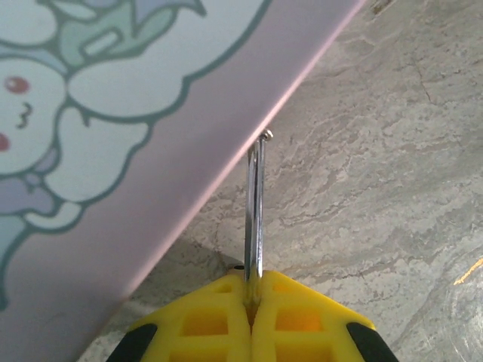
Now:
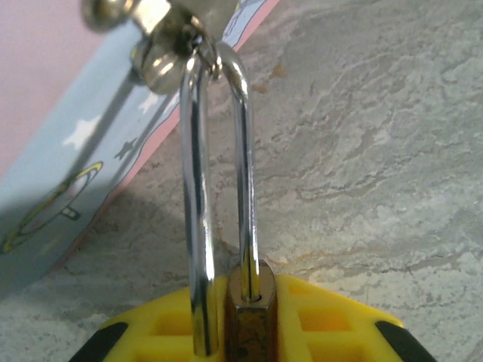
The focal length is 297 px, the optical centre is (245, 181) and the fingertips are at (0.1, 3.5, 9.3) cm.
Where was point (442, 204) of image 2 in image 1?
[383, 224]
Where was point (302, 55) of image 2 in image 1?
[284, 113]
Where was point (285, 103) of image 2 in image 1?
[271, 151]
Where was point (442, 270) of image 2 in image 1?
[384, 273]
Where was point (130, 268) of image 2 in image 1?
[144, 289]
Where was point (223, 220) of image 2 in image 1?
[222, 245]
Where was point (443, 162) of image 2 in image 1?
[384, 194]
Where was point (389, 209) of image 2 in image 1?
[347, 230]
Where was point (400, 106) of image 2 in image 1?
[354, 153]
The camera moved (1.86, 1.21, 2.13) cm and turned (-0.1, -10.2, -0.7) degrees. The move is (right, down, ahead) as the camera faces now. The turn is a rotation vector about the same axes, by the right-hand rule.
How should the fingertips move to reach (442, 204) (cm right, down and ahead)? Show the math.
Match in image 1: (383, 224)
Lens distortion: small
Without the rotation = (383, 224) rotated by (0.1, 10.2, 0.7) degrees = (453, 230)
Shift in y = 230 - 204 = 26 px
Pixels from centre = 230 - 181 = 49 px
Depth = (focal length * move down - pixels from centre * move ahead) / shift = (297 * 1.21 - 49 * 2.13) / 26 = (359.37 - 104.37) / 26 = 255 / 26 = 9.8 cm
Right of the camera = (x - centre x) * depth / focal length = (442 - 245) * 9.8 / 297 = 6.5 cm
Down from the camera = (y - centre y) * depth / focal length = (204 - 181) * 9.8 / 297 = 0.8 cm
From the fingertips = (right, down, depth) - fingertips = (6.5, 0.8, 9.8) - (0.1, 3.5, 9.3) = (6.4, -2.7, 0.5) cm
Would closing now pinch that exact spot? no
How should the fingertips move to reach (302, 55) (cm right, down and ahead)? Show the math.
Match in image 1: (284, 113)
Lens distortion: small
Without the rotation = (284, 113) rotated by (0.1, 10.2, 0.7) degrees = (341, 110)
Shift in y = 110 - 55 = 55 px
Pixels from centre = 110 - 181 = -71 px
Depth = (focal length * move down - pixels from centre * move ahead) / shift = (297 * 1.21 - (-71) * 2.13) / 55 = (359.37 - (-151.23)) / 55 = 510.6 / 55 = 9.3 cm
Right of the camera = (x - centre x) * depth / focal length = (302 - 245) * 9.3 / 297 = 1.8 cm
Down from the camera = (y - centre y) * depth / focal length = (55 - 181) * 9.3 / 297 = -3.9 cm
From the fingertips = (right, down, depth) - fingertips = (1.8, -3.9, 9.3) - (0.1, 3.5, 9.3) = (1.7, -7.4, 0.0) cm
Would closing now pinch that exact spot? no
